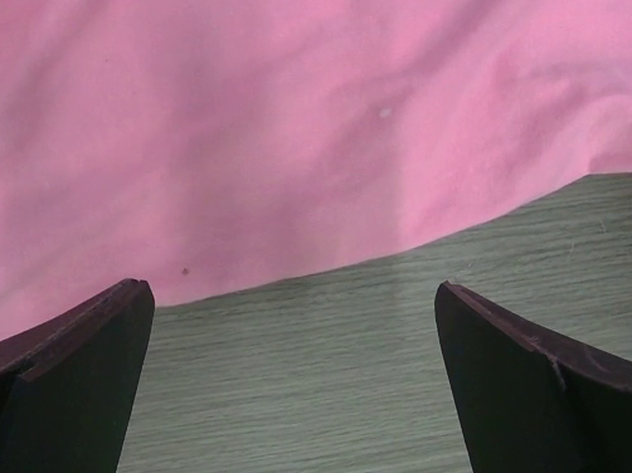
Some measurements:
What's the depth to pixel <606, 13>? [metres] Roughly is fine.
Somewhere near 0.21 m.
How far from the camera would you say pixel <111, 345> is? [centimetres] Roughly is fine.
It's roughly 12 cm from the lens.
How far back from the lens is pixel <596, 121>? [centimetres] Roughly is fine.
Estimated at 22 cm.
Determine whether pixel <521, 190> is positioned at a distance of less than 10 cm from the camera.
Nope
